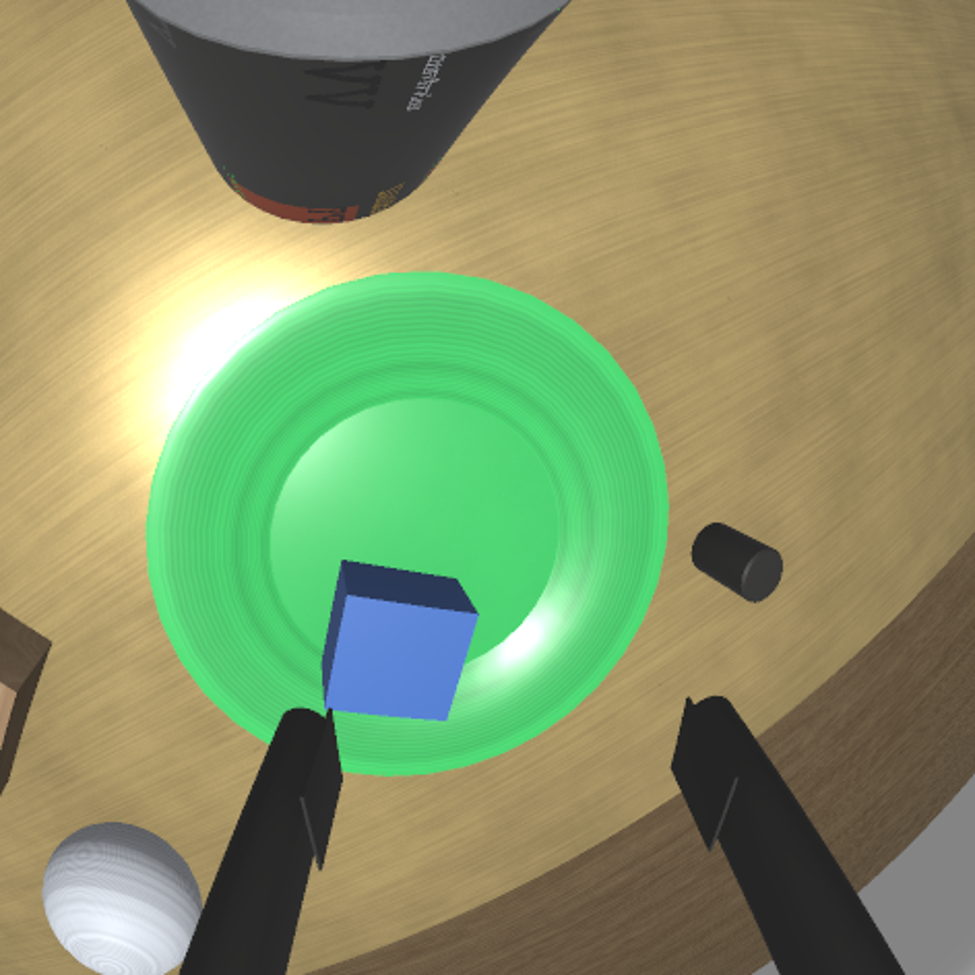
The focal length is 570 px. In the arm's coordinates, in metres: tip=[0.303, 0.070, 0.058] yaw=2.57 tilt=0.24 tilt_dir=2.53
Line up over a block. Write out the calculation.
Block: pixel (395, 643)
Where the gripper would land: (444, 614)
Offset right in the picture ≈ -0.015 m
Offset up in the picture ≈ -0.007 m
Picture right, in the arm's axes = (cos(yaw), sin(yaw)) = (cos(2.57), sin(2.57)) = (-0.841, 0.541)
Picture up, in the arm's axes = (-sin(yaw), cos(yaw)) = (-0.541, -0.841)
Move = offset right × picture right + offset up × picture up = -0.015 × (-0.841, 0.541) + (-0.007) × (-0.541, -0.841) = (0.016, -0.002) m
Goal = tip + move = (0.303, 0.070) + (0.016, -0.002) = (0.319, 0.068) m
Length of the move = √(0.016² + (-0.002)²) = 0.016 m
Already lined up (within 0.02 m)? 0.016 < 0.02, so yes
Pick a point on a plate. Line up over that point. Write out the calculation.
Plate: pixel (412, 480)
Where the gripper would land: (444, 614)
Offset right in the picture ≈ -0.004 m
Offset up in the picture ≈ 0.032 m
Picture right, in the arm's axes = (cos(yaw), sin(yaw)) = (cos(2.57), sin(2.57)) = (-0.841, 0.541)
Picture up, in the arm's axes = (-sin(yaw), cos(yaw)) = (-0.541, -0.841)
Move = offset right × picture right + offset up × picture up = -0.004 × (-0.841, 0.541) + 0.032 × (-0.541, -0.841) = (-0.014, -0.029) m
Goal = tip + move = (0.303, 0.070) + (-0.014, -0.029) = (0.289, 0.041) m
Length of the move = √((-0.014)² + (-0.029)²) = 0.032 m
Already lined up (within 0.02 m)? 0.032 ≥ 0.02, so no
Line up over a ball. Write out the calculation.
Ball: pixel (120, 901)
Where the gripper would land: (444, 614)
Offset right in the picture ≈ -0.122 m
Offset up in the picture ≈ -0.094 m
Picture right, in the arm's axes = (cos(yaw), sin(yaw)) = (cos(2.57), sin(2.57)) = (-0.841, 0.541)
Picture up, in the arm's axes = (-sin(yaw), cos(yaw)) = (-0.541, -0.841)
Move = offset right × picture right + offset up × picture up = -0.122 × (-0.841, 0.541) + (-0.094) × (-0.541, -0.841) = (0.153, 0.013) m
Goal = tip + move = (0.303, 0.070) + (0.153, 0.013) = (0.456, 0.083) m
Length of the move = √(0.153² + 0.013²) = 0.154 m
Already lined up (within 0.02 m)? 0.154 ≥ 0.02, so no
